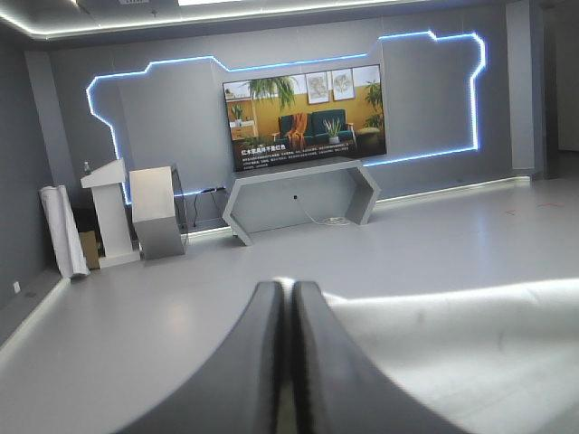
1. Depth of the point at (215, 373) from the viewer (millimetres)?
approximately 76 mm
2. Give the depth of the point at (254, 366) relative to the camera. Report lengths in millimetres.
approximately 78 mm
3. depth from camera for the point at (239, 401)
Report lengths in millimetres.
approximately 66 mm
4. Can you tell how far the point at (411, 409) is from the camera (millimetres)?
approximately 66 mm
5. Of the point at (191, 407) and the point at (260, 299), which is a longer way from the camera?
the point at (260, 299)
6. Can you tell how far the point at (248, 334) is from the camera (millimetres)?
approximately 88 mm
7. The point at (248, 334) from the point at (260, 299), distance (millimetres)?
approximately 16 mm
8. How far do you reckon the point at (254, 366) is from the point at (215, 373) (millimetres)?
approximately 7 mm
